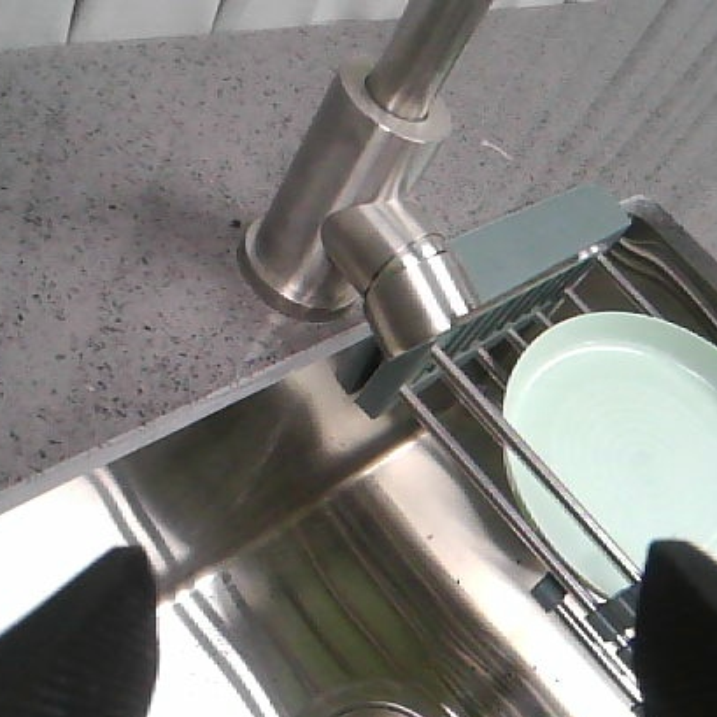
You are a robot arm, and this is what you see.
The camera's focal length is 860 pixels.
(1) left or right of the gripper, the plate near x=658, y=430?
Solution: right
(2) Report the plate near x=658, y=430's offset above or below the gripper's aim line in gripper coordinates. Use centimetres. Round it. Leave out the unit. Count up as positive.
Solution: -13
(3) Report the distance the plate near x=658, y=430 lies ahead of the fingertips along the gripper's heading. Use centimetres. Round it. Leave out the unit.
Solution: 35
